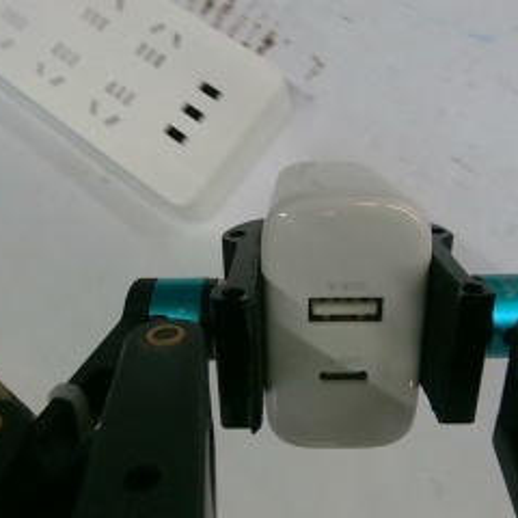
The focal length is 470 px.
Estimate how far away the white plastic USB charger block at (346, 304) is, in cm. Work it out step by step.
Physical span ≈ 3.1 cm
Opposite edges: (266, 304), (424, 304)
Span in pixels = 424 - 266 = 158 px
Distance = focal length · physical span / span in pixels = 470 · 3.1 / 158 = 9.2 cm
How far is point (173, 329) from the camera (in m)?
0.076
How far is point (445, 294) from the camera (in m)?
0.085
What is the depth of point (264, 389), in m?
0.097
